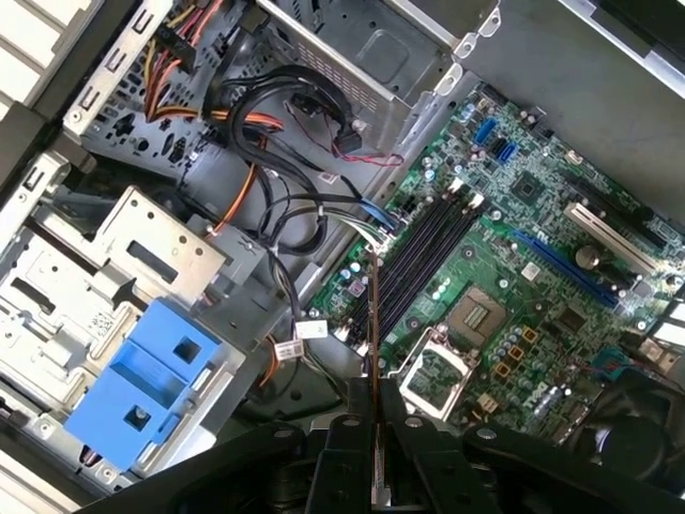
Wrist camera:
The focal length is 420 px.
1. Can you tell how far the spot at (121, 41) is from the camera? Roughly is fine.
Depth: 8 inches.
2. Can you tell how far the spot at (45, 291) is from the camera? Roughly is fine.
Depth: 8 inches.
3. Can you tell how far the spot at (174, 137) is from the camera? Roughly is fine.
Depth: 12 inches.
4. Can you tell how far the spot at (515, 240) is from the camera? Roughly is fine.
Depth: 14 inches.
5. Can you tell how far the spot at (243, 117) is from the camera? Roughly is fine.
Depth: 10 inches.
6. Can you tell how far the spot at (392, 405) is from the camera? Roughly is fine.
Depth: 5 inches.
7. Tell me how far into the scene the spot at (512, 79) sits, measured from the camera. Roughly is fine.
The camera is 13 inches from the spot at (512, 79).
